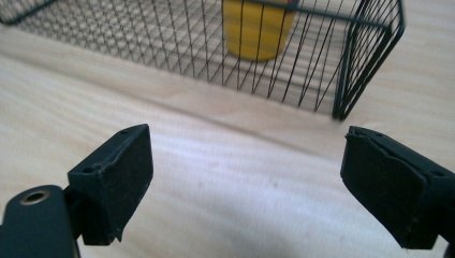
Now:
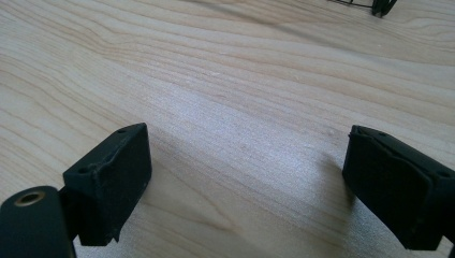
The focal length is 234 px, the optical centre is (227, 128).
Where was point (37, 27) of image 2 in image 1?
[58, 144]
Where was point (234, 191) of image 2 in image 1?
out of view
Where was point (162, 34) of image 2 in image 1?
[163, 147]
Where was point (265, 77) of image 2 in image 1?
[250, 185]
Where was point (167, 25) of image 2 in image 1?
[168, 138]
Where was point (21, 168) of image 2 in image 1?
out of view
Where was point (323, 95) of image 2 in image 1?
[298, 199]
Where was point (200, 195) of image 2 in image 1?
out of view
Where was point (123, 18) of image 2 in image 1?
hidden
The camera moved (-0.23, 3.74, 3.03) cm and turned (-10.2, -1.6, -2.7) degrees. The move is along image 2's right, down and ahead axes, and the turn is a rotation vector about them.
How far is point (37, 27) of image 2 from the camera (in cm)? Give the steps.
In image 1: (58, 144)
Lens distortion: small
Corrected for the turn = (58, 144) rotated by (10.2, 1.6, 2.7) degrees = (67, 95)
Shift in y = 95 - 27 = 68 px
Pixels from centre = 95 - 128 = -33 px
Depth = (focal length * move down - pixels from centre * move ahead) / shift = (234 * 3.74 - (-33) * 3.03) / 68 = (875.16 - (-99.99)) / 68 = 975.15 / 68 = 14.3 cm
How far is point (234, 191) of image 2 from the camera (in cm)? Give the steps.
In image 1: out of view, so can't triangulate
Depth by eye ~ 9.8 cm
